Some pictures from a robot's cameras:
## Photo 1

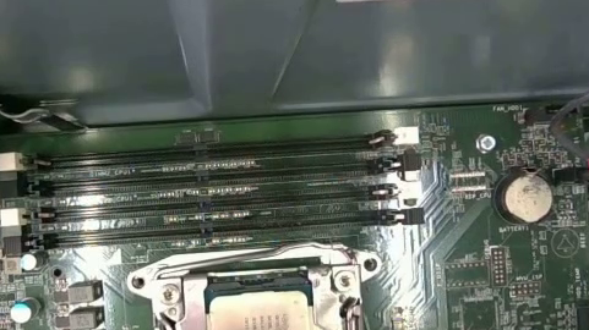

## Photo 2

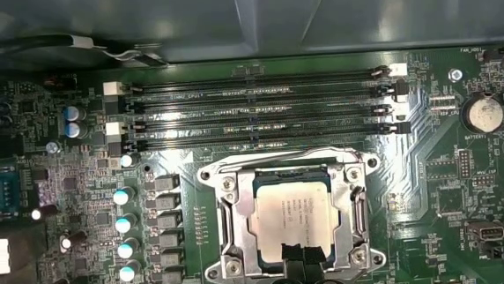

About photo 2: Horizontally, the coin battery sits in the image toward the right.
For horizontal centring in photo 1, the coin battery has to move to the left.
